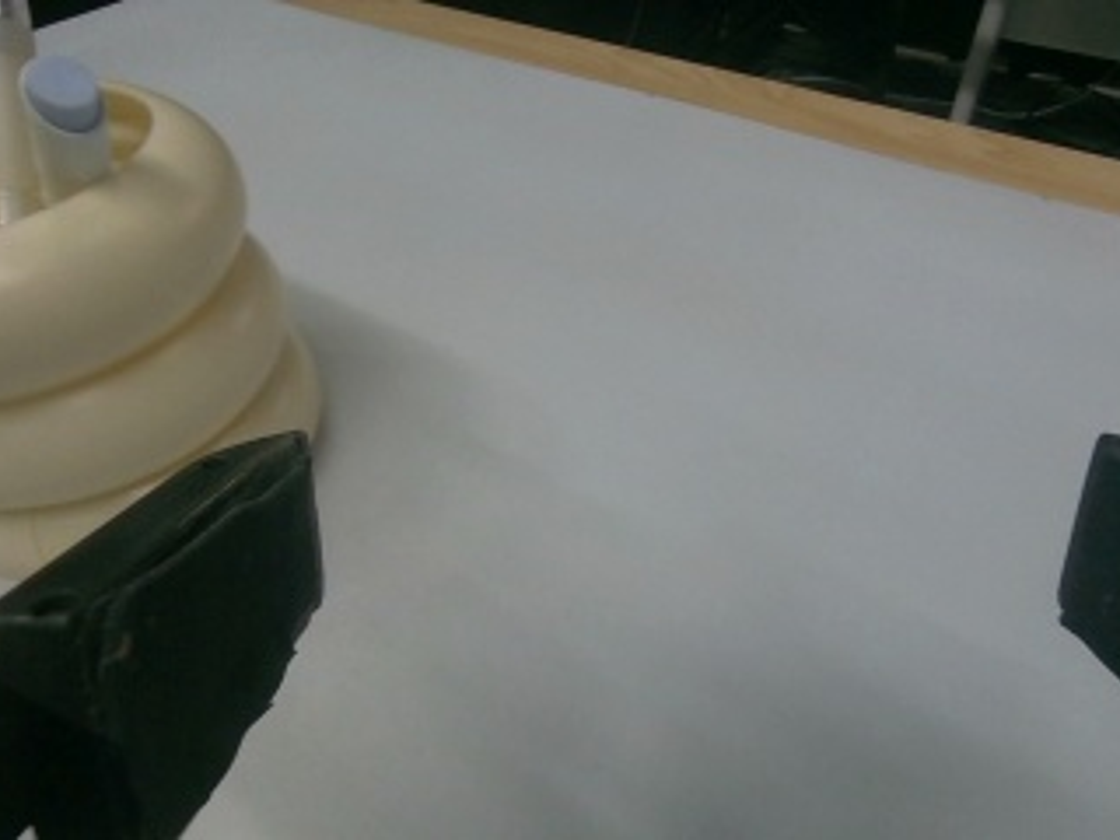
Query: Scanning this image right to left, as in Arabic, would you reach the cream holder at column 89, row 355 before or after the centre?
Result: after
Query: If each half of the frame held a separate inventory, which half's inventory, left or right, would contain the frosted pen at column 64, row 110?
Result: left
